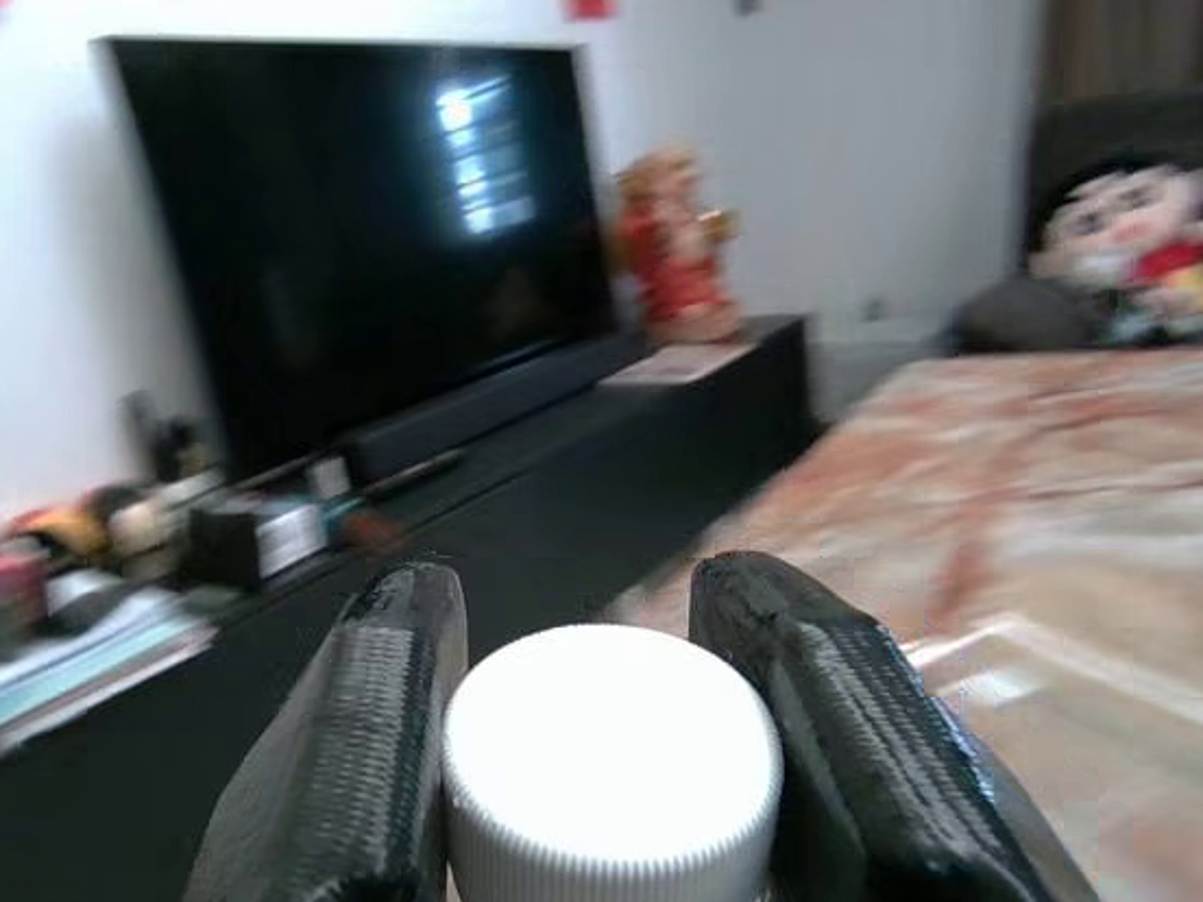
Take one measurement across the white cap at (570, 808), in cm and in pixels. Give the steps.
Actual size ≈ 2.5 cm
Edge pixels: (450, 808), (774, 808)
Size in pixels = 774 - 450 = 324 px
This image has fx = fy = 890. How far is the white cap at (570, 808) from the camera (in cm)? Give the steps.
Depth = focal length · actual size / size in pixels = 890 · 2.5 / 324 = 6.9 cm
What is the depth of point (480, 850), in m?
0.068
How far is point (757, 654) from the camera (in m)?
0.078
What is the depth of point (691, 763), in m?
0.069
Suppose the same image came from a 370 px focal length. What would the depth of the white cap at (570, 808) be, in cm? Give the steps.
Depth = focal length · actual size / size in pixels = 370 · 2.5 / 324 = 2.9 cm
